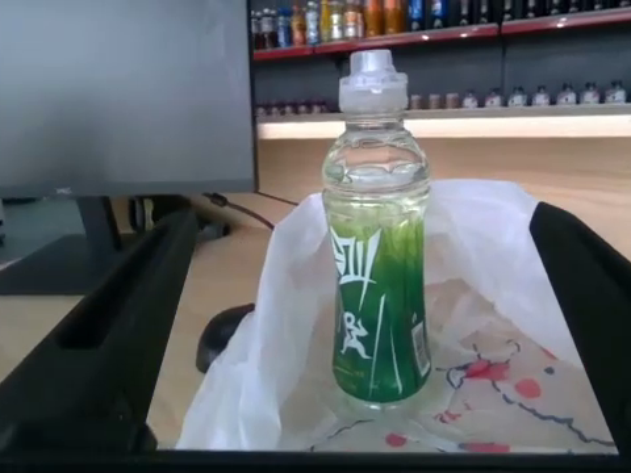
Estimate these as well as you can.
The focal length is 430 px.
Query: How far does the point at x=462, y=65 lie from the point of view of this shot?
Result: 174.2 cm.
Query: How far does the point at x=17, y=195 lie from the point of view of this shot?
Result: 59.9 cm.
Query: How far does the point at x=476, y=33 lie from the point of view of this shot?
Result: 153.1 cm.
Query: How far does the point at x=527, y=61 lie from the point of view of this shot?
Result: 164.4 cm.
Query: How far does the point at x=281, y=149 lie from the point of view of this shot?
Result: 63.1 cm.
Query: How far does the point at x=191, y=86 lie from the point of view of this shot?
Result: 53.5 cm.
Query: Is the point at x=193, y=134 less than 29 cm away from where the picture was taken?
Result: Nope.
